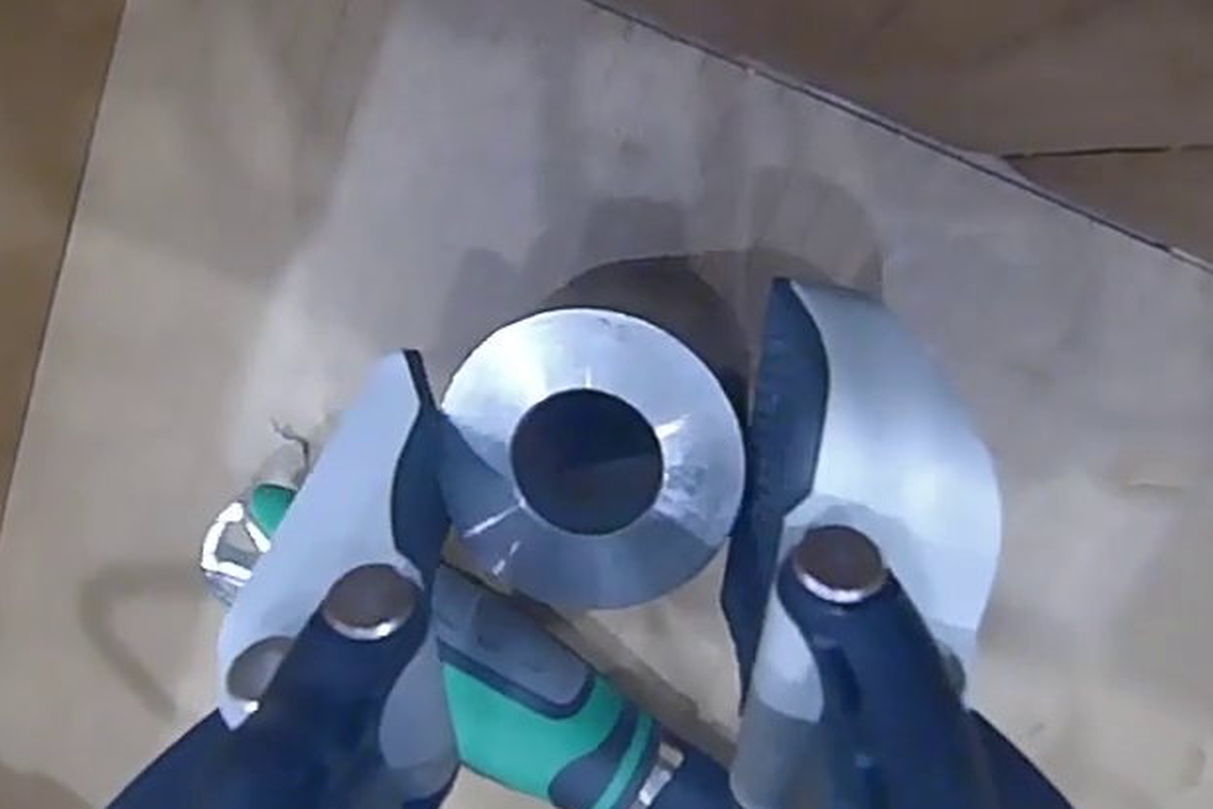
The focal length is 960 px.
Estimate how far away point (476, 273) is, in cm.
17.0
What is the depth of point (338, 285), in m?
0.175
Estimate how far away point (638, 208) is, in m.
0.162
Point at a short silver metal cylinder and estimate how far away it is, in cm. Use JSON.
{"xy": [685, 454], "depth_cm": 10.9}
